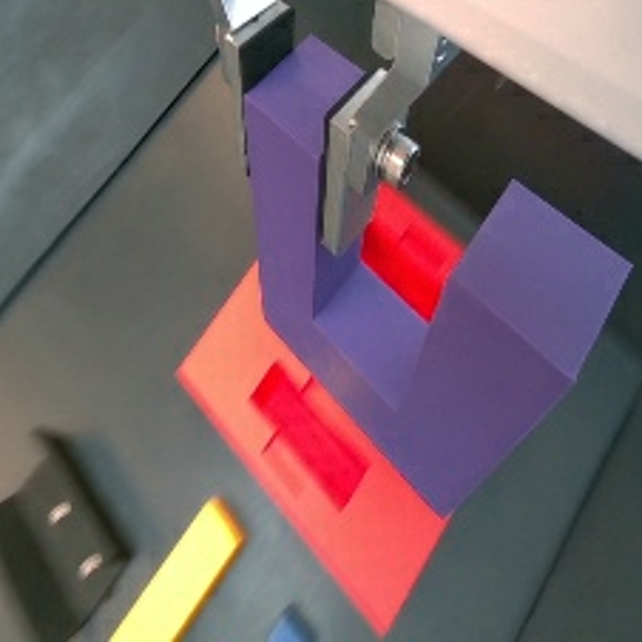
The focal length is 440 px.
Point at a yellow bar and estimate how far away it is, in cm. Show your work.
Pixel: (177, 592)
Edges: (163, 568), (204, 598)
Span in the image = sqrt((204 - 163)^2 + (598 - 568)^2) = 51 px
Actual span: about 4.0 cm
Depth = focal length * actual span / span in the image = 440 * 4.0 / 51 = 34.5 cm
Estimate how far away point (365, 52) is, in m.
0.46
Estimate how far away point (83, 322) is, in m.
0.49
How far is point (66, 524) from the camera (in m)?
0.42
